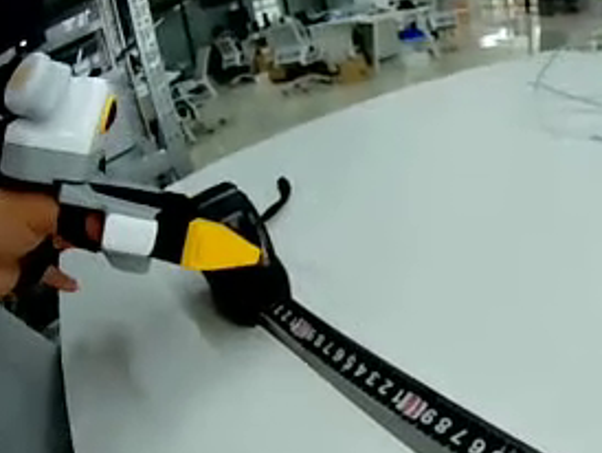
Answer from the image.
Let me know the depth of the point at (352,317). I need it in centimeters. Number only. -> 28.9
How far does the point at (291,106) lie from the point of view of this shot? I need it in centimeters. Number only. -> 387.8
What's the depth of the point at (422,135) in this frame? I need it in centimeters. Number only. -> 54.6
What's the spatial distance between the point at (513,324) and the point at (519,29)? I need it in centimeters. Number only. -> 501.0
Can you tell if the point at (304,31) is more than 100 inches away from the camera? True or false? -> True
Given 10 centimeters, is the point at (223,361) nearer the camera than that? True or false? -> False
